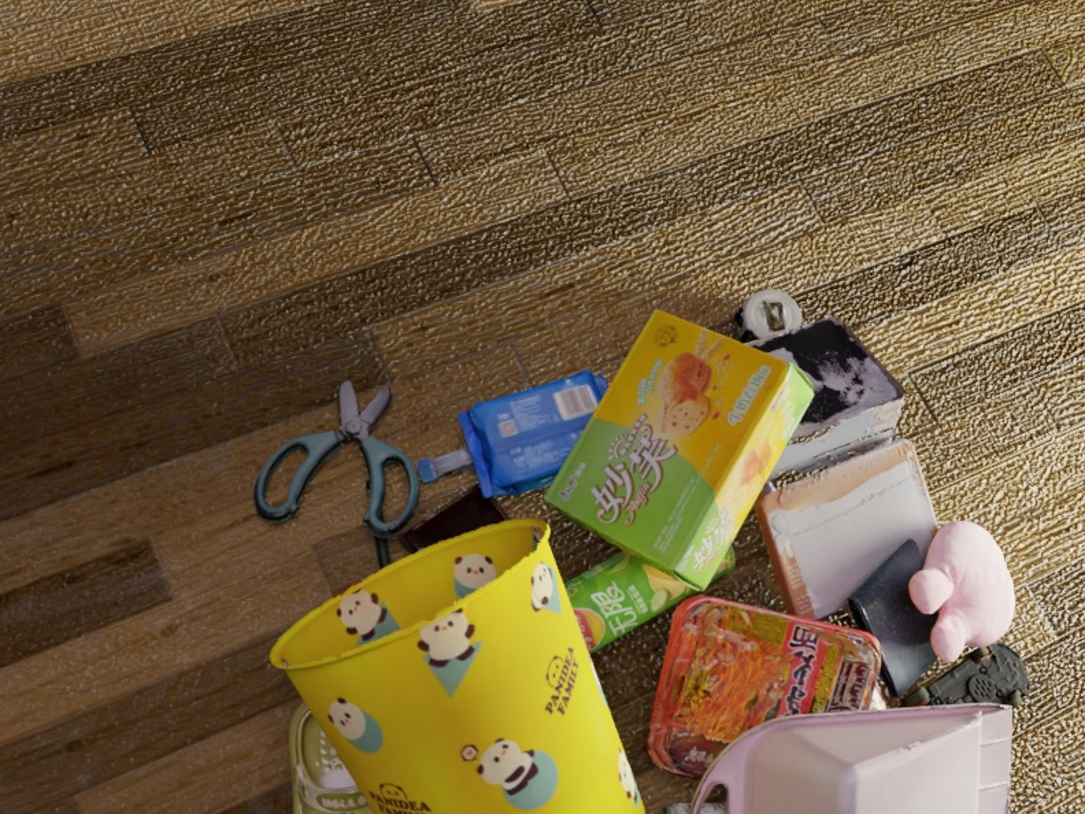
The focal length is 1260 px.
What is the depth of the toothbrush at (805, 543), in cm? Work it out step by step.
Opposite edges: (795, 480), (838, 610)
True size across the line of sight ≈ 13.4 cm
Apparent size = sqrt((838 - 795)^2 + (610 - 480)^2) = 137 px
Depth = focal length * true size / apparent size = 1260 * 13.4 / 137 = 123.2 cm
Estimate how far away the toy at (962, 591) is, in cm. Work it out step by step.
Opposite edges: (939, 528), (989, 645)
True size across the line of sight ≈ 12.0 cm
Apparent size = sqrt((989 - 939)^2 + (645 - 528)^2) = 127 px
Depth = focal length * true size / apparent size = 1260 * 12.0 / 127 = 119.1 cm
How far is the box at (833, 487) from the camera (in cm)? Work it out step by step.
Opposite edges: (769, 338), (841, 609)
True size across the line of sight ≈ 26.9 cm
Apparent size = sqrt((841 - 769)^2 + (609 - 338)^2) = 280 px
Depth = focal length * true size / apparent size = 1260 * 26.9 / 280 = 121.0 cm
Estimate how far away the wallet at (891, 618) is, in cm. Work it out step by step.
Opposite edges: (911, 539), (893, 696)
True size across the line of sight ≈ 14.9 cm
Apparent size = sqrt((911 - 893)^2 + (696 - 539)^2) = 158 px
Depth = focal length * true size / apparent size = 1260 * 14.9 / 158 = 118.8 cm
